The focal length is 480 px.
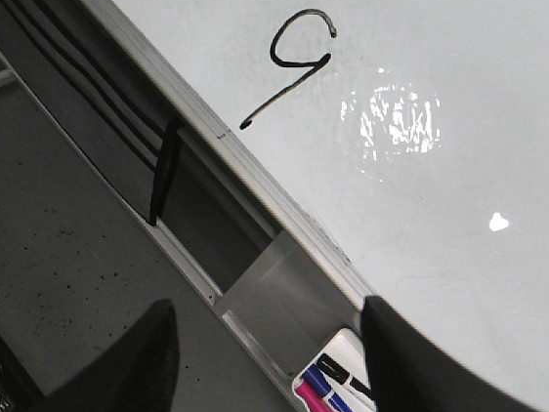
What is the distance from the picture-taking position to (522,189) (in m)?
0.295

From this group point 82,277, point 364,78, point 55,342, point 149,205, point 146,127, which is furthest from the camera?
point 82,277

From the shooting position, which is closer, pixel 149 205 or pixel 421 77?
pixel 421 77

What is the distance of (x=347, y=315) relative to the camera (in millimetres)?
469

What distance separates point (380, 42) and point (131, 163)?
0.394 metres

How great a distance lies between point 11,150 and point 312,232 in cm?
103.9

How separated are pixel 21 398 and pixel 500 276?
870 millimetres

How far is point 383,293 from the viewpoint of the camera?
340 millimetres

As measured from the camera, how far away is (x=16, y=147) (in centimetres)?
114.9

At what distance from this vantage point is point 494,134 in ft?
0.965

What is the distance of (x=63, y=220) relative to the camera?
1118 millimetres

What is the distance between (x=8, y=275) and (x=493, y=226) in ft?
3.383

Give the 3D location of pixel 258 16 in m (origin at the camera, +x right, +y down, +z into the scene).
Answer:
(-0.011, -0.133, 0.334)

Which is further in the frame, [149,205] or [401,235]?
[149,205]

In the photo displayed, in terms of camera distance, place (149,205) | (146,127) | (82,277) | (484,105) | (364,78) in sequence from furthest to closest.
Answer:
(82,277)
(149,205)
(146,127)
(364,78)
(484,105)

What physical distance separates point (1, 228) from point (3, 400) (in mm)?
415

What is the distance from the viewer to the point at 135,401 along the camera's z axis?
0.082 meters

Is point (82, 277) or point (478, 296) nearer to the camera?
point (478, 296)

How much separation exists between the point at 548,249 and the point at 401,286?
0.093 meters

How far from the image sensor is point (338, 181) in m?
0.336

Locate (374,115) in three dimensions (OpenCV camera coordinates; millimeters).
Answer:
(67, -60, 319)

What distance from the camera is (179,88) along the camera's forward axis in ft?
1.197

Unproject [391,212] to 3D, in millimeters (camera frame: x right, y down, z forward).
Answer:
(80, 4, 327)
